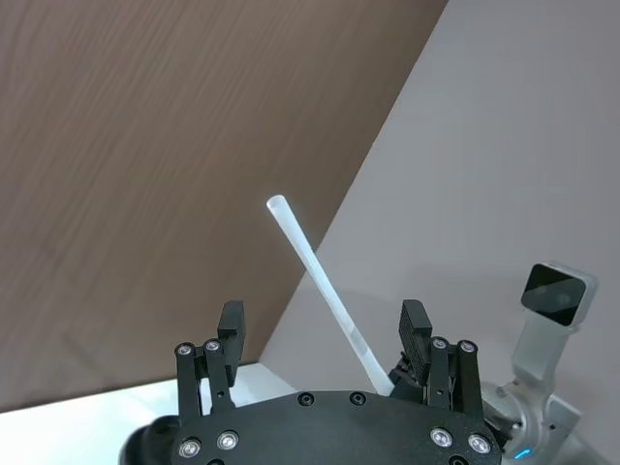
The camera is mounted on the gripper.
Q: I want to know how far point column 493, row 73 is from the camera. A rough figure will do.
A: 30 in.
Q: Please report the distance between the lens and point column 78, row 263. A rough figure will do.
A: 15 in.
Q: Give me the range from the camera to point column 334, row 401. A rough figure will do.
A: 4 in.
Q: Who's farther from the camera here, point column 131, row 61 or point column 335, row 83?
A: Point column 335, row 83.
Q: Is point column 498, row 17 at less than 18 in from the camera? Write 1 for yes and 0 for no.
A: 0
